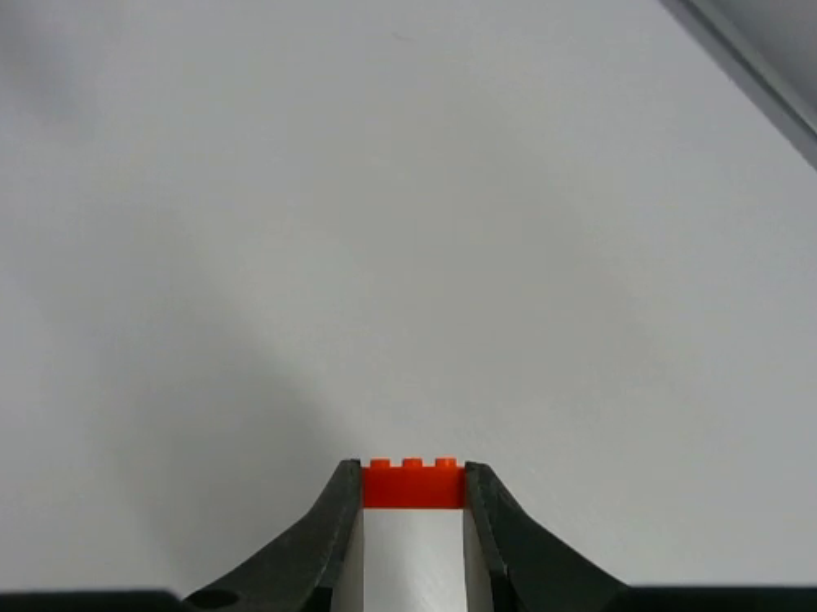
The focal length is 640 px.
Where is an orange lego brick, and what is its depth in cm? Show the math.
Pixel: (411, 485)
Opposite edges: (413, 459), (413, 508)
Size in pixels = 508 − 459 = 49 px
Physical size ≈ 1.2 cm
Distance from the camera = focal length × physical size / size in pixels = 640 × 1.2 / 49 = 15.7 cm
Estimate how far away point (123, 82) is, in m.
0.323
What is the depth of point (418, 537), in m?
0.288
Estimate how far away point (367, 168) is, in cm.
33.0
